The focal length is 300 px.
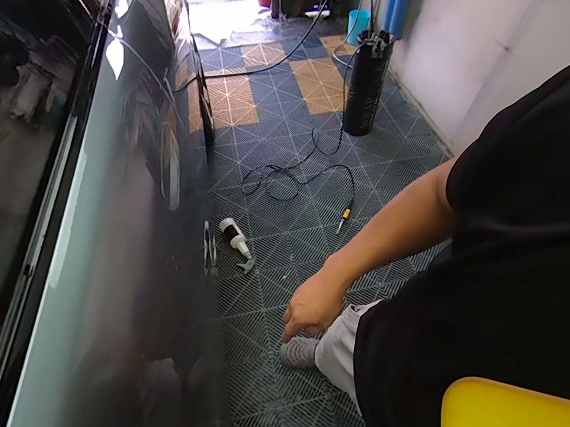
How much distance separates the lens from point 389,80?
7.124 feet

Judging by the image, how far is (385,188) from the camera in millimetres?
1712

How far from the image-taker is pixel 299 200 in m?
1.67

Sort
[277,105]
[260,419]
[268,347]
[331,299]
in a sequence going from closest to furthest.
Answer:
[331,299] < [260,419] < [268,347] < [277,105]

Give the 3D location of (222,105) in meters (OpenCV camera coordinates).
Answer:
(-0.465, -0.803, 2.207)

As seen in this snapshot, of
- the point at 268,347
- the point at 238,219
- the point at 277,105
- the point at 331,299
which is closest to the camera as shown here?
the point at 331,299

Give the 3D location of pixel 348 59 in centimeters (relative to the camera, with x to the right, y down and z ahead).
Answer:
(48.3, -117.9, 226.3)

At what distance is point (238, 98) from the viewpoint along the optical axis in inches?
88.21

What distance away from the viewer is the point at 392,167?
1.81m

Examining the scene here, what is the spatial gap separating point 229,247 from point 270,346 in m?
0.50

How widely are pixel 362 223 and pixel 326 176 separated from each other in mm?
340

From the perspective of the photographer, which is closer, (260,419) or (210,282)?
(260,419)

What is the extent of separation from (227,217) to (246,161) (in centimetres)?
44.4

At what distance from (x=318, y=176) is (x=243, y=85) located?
1.11m

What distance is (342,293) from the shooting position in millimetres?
461

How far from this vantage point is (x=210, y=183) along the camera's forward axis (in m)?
1.65

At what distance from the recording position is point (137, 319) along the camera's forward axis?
1.23m

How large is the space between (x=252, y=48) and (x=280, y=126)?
1073 mm

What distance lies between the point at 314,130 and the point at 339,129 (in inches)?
6.79

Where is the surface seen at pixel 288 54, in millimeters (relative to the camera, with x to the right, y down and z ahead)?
(33, -1341, 2495)

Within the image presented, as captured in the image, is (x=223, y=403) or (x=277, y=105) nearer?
(x=223, y=403)

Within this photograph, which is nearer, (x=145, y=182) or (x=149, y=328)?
(x=149, y=328)

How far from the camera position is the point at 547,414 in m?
0.09
